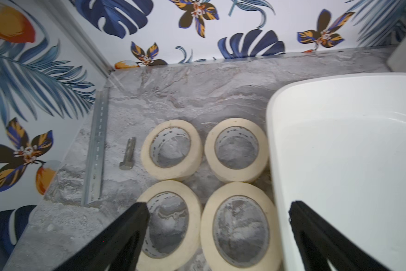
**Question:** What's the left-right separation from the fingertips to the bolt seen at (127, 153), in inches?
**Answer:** Left by 7.6 in

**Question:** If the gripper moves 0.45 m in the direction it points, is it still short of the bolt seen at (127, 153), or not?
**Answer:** No

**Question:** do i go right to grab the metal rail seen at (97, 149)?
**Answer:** No

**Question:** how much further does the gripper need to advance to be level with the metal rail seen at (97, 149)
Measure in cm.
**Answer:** 22.8 cm

